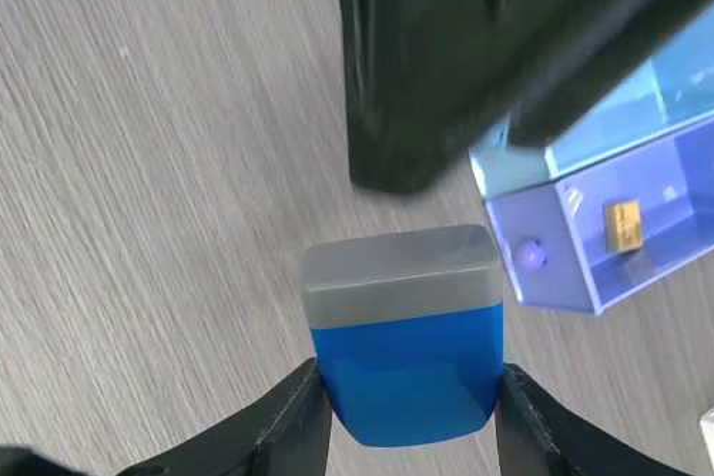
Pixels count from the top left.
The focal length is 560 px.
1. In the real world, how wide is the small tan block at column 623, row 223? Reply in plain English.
0.026 m
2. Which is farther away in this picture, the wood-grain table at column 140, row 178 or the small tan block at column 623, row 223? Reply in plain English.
The small tan block is the more distant one.
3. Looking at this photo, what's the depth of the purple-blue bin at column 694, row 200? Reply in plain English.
The depth is 0.410 m.
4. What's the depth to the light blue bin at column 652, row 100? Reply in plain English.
Depth: 0.397 m.
